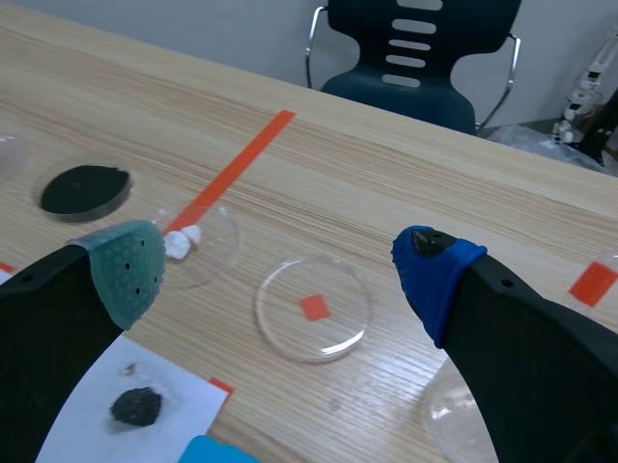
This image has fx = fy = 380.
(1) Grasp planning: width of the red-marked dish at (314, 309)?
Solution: roughly 0.093 m
